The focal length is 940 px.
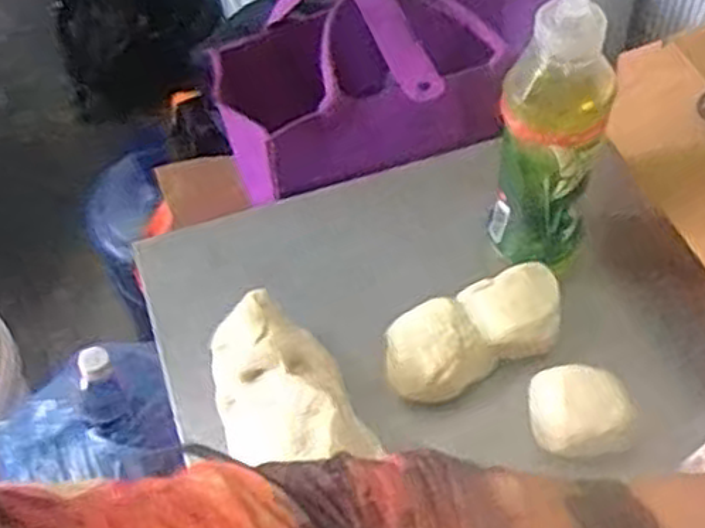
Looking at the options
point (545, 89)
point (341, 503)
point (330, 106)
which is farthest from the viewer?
point (330, 106)

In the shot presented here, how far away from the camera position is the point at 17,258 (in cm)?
175.1

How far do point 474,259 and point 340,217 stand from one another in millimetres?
111

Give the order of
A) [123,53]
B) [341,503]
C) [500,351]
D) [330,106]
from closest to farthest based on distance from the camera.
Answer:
[341,503]
[500,351]
[330,106]
[123,53]

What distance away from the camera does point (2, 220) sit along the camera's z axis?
5.868ft

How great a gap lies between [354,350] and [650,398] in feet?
0.709

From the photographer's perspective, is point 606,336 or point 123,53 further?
point 123,53

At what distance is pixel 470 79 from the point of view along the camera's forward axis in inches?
31.32

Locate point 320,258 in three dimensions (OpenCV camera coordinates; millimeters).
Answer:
(-25, -4, 726)

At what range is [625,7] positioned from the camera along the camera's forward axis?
4.601 feet

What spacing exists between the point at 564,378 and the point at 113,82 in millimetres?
1482

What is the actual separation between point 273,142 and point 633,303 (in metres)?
0.316

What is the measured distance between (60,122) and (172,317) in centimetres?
127.4

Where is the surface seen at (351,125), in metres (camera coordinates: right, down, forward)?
(-0.001, -0.117, 0.788)

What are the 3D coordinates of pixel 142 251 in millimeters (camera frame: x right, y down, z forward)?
(-160, -10, 720)

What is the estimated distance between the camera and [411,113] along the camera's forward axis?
2.601 feet

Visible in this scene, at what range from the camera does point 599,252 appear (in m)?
0.697

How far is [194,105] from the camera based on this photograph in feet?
3.879

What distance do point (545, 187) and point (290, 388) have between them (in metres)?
0.214

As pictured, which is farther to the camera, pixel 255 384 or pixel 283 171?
pixel 283 171

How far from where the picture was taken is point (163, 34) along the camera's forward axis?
5.844 ft

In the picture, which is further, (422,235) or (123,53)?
(123,53)

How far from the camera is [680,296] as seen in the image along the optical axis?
661mm
